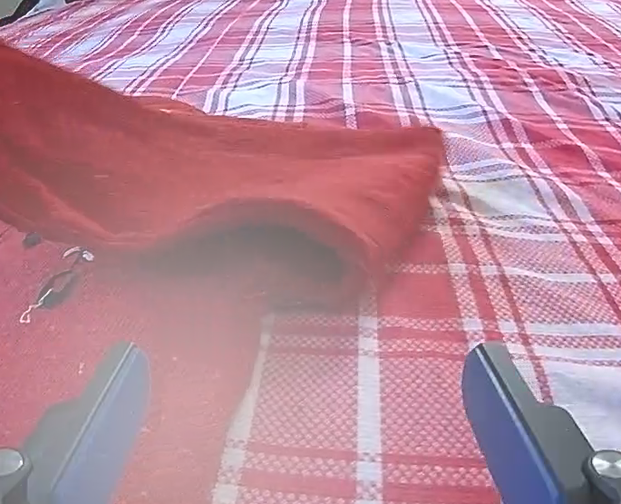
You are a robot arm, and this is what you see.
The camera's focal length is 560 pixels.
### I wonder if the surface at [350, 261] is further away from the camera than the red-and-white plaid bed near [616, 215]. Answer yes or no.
no

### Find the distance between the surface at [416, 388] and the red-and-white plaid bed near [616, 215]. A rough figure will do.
approximately 172 millimeters

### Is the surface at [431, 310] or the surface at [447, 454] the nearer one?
the surface at [447, 454]

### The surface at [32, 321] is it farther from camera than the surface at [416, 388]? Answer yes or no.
yes

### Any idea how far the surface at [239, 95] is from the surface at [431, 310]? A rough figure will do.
approximately 317 millimeters

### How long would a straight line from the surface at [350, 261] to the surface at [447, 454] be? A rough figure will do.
approximately 91 millimeters

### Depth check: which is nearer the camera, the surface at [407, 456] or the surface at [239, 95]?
the surface at [407, 456]

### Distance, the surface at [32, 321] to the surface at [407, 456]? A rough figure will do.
approximately 169 millimeters

